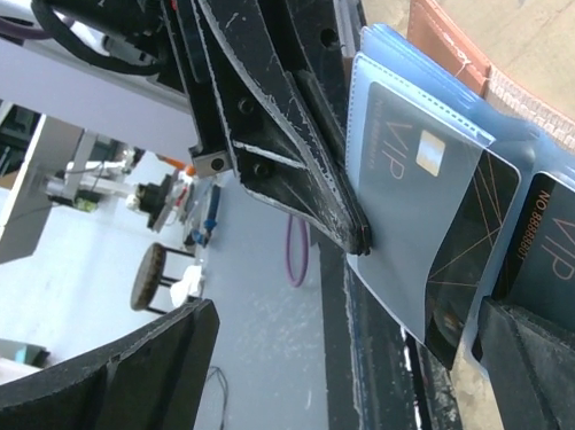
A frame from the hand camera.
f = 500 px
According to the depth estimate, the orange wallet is 154 mm from the camera.
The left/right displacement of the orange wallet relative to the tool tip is 28 mm right.
